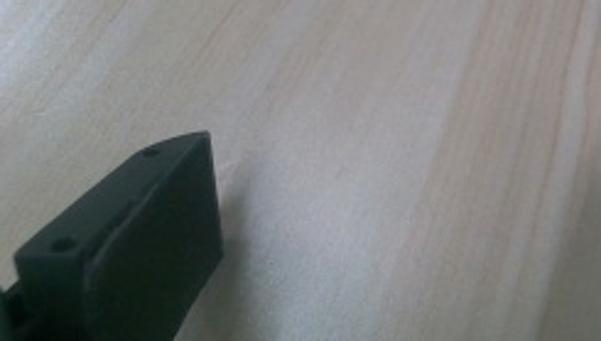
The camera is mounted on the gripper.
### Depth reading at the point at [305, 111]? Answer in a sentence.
The point at [305, 111] appears at a camera distance of 4.7 inches.

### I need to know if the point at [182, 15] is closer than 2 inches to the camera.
No.

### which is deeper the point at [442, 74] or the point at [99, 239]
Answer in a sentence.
Of the point at [442, 74] and the point at [99, 239], the one farther from the camera is the point at [442, 74].

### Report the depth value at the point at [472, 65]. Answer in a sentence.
By my estimate, the point at [472, 65] is 4.6 inches from the camera.

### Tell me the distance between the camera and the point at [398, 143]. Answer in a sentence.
The depth of the point at [398, 143] is 4.4 inches.

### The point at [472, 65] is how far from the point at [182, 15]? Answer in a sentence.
The point at [182, 15] and the point at [472, 65] sit about 2.8 inches from each other.

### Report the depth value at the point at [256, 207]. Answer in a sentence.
The distance between the camera and the point at [256, 207] comes out to 4.4 inches.

